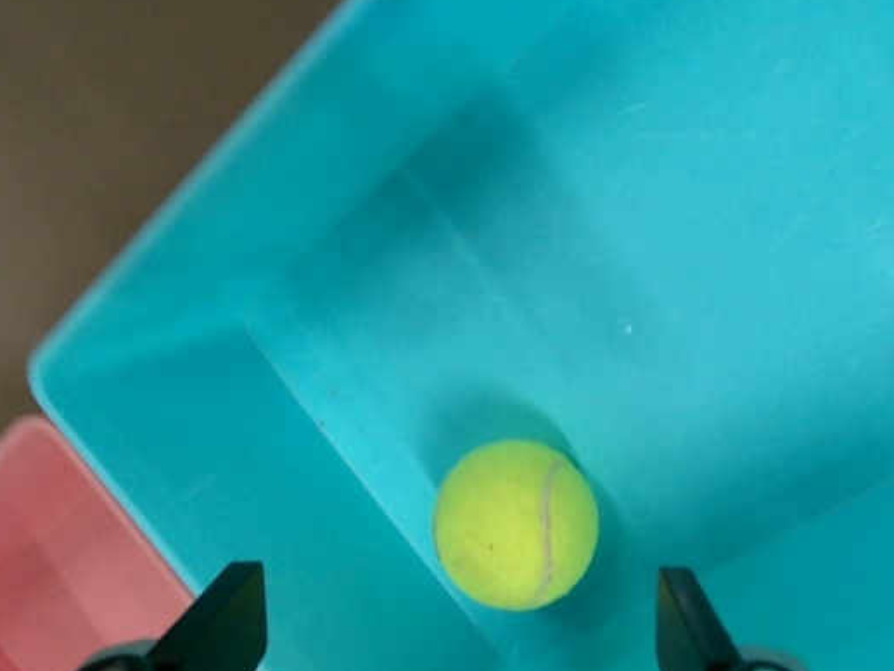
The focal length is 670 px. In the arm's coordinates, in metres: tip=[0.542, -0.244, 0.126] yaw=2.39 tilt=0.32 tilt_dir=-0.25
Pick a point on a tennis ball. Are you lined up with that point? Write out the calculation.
Tennis ball: pixel (514, 524)
Going straight down, the gripper lands at: (565, 402)
Offset right in the picture ≈ -0.009 m
Offset up in the picture ≈ -0.030 m
Picture right, in the arm's axes = (cos(yaw), sin(yaw)) = (cos(2.39), sin(2.39)) = (-0.731, 0.683)
Picture up, in the arm's axes = (-sin(yaw), cos(yaw)) = (-0.683, -0.731)
Move = offset right · picture right + offset up · picture up = -0.009 · (-0.731, 0.683) + (-0.030) · (-0.683, -0.731) = (0.027, 0.016) m
Target = tip + move = (0.542, -0.244) + (0.027, 0.016) = (0.569, -0.228) m
Length of the move = √(0.027² + 0.016²) = 0.031 m
Lined up (within 0.02 m)? 0.031 ≥ 0.02, so no
